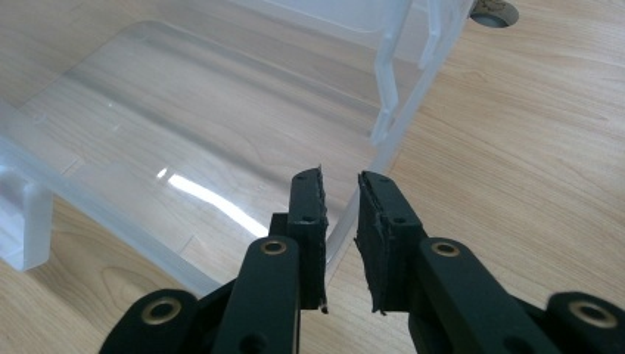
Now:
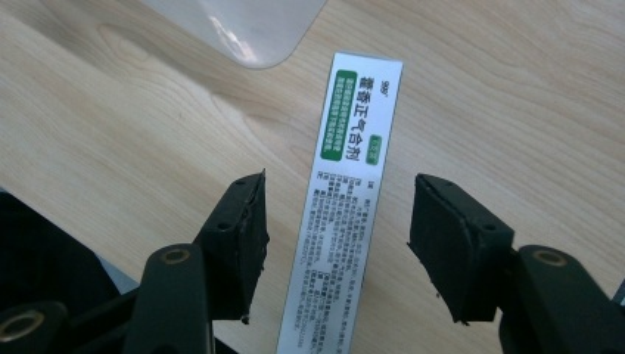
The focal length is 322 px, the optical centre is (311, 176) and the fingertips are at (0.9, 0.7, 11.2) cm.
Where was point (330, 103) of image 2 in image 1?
out of view
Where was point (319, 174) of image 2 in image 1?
out of view
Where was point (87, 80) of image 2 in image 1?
[74, 339]
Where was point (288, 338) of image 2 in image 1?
out of view
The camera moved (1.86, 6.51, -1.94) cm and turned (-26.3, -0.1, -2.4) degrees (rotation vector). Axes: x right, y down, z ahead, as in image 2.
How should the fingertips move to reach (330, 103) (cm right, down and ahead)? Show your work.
In image 1: out of view, so can't triangulate
Estimated depth ≈ 12.7 cm
Right of the camera = (x - centre x) · depth / focal length = (330 - 311) · 12.7 / 322 = 0.7 cm
Down from the camera = (y - centre y) · depth / focal length = (103 - 176) · 12.7 / 322 = -2.9 cm
From the fingertips = (right, down, depth) - fingertips = (0.7, -2.9, 12.7) - (0.9, 0.7, 11.2) = (-0.2, -3.6, 1.5) cm
Between the fingers? no
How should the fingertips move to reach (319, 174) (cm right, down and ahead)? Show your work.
In image 1: out of view, so can't triangulate
Estimated depth ≈ 12.5 cm
Right of the camera = (x - centre x) · depth / focal length = (319 - 311) · 12.5 / 322 = 0.3 cm
Down from the camera = (y - centre y) · depth / focal length = (174 - 176) · 12.5 / 322 = -0.1 cm
From the fingertips = (right, down, depth) - fingertips = (0.3, -0.1, 12.5) - (0.9, 0.7, 11.2) = (-0.6, -0.8, 1.3) cm
Between the fingers? maybe
